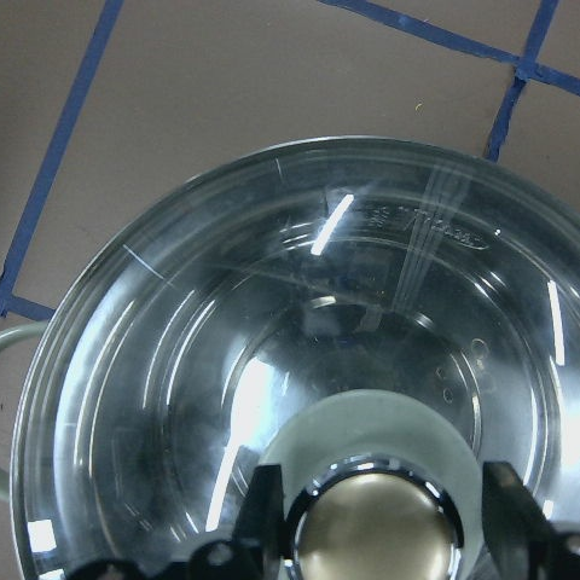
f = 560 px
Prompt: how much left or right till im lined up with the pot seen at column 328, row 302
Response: Should be 0.018 m left.

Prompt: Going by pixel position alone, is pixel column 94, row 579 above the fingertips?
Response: No.

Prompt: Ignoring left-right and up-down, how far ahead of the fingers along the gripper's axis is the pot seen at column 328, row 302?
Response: Estimated 0.137 m.

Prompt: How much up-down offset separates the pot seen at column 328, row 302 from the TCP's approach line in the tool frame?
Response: Should be 0.036 m up.

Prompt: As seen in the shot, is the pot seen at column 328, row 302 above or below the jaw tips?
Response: The pot seen at column 328, row 302 appears above the jaw tips in the shot.

